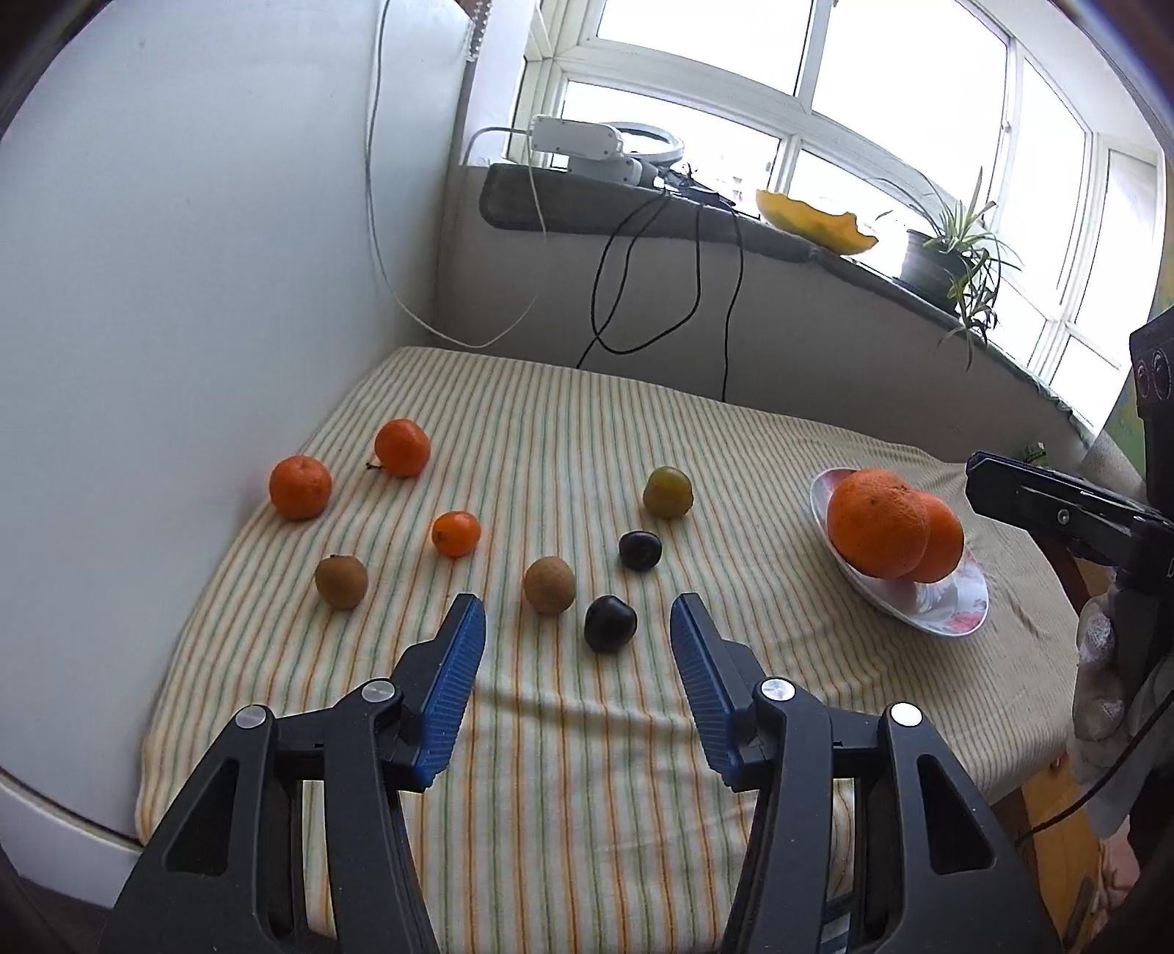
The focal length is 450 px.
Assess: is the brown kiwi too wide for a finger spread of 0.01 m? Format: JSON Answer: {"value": true}
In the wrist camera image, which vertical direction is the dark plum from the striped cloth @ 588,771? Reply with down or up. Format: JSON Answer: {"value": "up"}
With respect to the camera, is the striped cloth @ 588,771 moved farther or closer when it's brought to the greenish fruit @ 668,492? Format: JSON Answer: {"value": "farther"}
